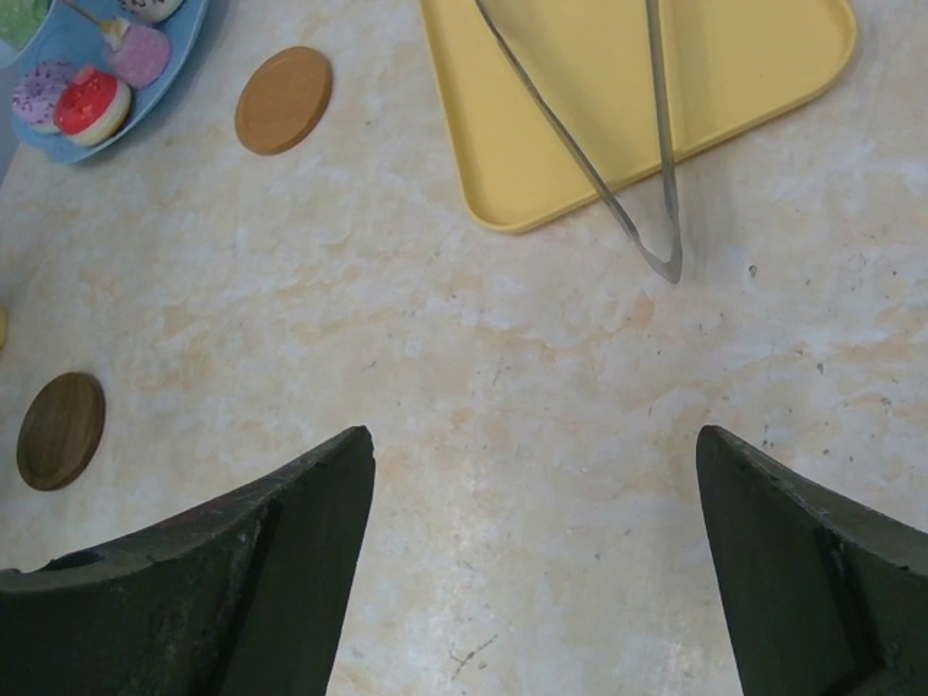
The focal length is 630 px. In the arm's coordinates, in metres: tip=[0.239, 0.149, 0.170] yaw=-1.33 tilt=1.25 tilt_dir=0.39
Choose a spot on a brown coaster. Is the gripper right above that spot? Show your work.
Brown coaster: at (283, 100)
Spot straight below the gripper: (677, 509)
Gap right in the image ≈ -0.271 m
Gap up in the image ≈ 0.308 m
Image right, in the arm's axes = (cos(yaw), sin(yaw)) = (cos(-1.33), sin(-1.33)) = (0.238, -0.971)
Image up, in the arm's axes = (-sin(yaw), cos(yaw)) = (0.971, 0.238)
Move = gap right · image right + gap up · image up = -0.271 · (0.238, -0.971) + 0.308 · (0.971, 0.238) = (0.235, 0.336) m
Goal = tip + move = (0.239, 0.149) + (0.235, 0.336) = (0.474, 0.485) m
Distance to move = √(0.235² + 0.336²) = 0.410 m
Lined up (within 0.02 m)? 0.410 ≥ 0.02, so no
